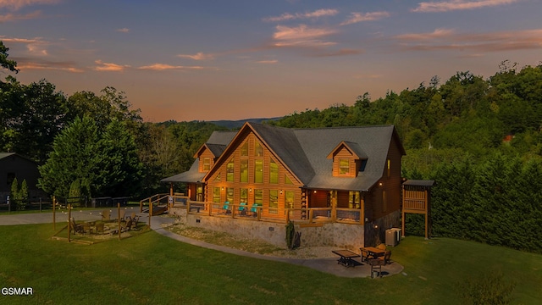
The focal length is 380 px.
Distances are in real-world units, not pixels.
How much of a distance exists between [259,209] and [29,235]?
15.2 metres

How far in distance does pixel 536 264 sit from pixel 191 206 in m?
23.8

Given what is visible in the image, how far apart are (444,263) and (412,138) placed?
2400 inches

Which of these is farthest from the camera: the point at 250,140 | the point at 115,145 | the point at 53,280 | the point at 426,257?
the point at 115,145

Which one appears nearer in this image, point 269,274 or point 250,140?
point 269,274

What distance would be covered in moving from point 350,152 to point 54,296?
765 inches

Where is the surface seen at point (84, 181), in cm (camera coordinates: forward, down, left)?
(3906, 300, 1918)

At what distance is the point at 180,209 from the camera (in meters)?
32.2

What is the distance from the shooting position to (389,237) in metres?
26.6

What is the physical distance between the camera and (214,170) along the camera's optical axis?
3111 cm

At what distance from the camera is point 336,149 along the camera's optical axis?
27500 millimetres

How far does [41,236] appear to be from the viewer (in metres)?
24.9

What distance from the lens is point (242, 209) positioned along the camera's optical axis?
93.8 feet

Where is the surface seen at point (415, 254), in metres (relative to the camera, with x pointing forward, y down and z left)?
(24.73, 6.64, -9.39)

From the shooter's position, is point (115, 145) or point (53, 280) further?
point (115, 145)

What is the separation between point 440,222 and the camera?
31.2 m

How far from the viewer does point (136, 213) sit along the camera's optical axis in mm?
34969

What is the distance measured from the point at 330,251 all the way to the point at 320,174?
683 centimetres

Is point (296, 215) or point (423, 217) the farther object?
point (423, 217)

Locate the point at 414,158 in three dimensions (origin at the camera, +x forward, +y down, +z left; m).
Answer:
(61.94, 0.90, -23.38)

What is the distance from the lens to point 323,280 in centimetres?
1861

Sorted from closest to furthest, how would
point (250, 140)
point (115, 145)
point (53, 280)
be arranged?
point (53, 280), point (250, 140), point (115, 145)

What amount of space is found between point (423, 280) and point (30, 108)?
53625 mm
